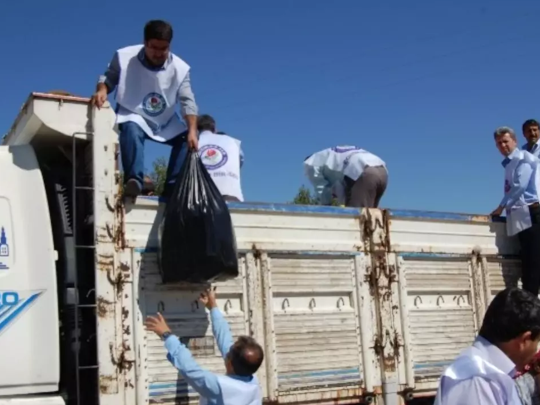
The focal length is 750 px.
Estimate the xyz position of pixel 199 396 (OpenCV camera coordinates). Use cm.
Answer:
(-39, 108, 420)

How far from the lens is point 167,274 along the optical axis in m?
4.16

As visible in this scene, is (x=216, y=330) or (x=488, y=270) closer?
(x=216, y=330)

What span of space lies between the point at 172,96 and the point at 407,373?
243 cm

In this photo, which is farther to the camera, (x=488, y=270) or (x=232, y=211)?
(x=488, y=270)

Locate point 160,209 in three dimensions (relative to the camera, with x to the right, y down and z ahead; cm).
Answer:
(-64, 4, 438)

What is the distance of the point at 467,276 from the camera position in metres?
5.63

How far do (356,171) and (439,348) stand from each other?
148 centimetres

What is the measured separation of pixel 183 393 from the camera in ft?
13.9

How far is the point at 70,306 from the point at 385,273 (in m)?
2.16

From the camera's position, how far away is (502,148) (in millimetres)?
6277

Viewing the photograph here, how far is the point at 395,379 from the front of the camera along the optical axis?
5.03 m

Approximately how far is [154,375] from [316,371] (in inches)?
44.1

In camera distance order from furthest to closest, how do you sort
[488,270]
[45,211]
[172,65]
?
[488,270]
[172,65]
[45,211]

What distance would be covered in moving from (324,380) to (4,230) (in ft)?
7.15

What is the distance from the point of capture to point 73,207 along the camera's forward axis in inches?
164

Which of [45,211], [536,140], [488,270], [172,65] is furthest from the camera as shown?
[536,140]

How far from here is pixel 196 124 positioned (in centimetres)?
468

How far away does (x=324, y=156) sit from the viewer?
6.16 m

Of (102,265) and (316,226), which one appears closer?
(102,265)

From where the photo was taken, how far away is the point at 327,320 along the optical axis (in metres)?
4.88

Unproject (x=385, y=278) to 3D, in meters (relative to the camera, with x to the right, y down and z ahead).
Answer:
(0.79, 0.52, 5.14)

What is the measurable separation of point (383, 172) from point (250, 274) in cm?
169
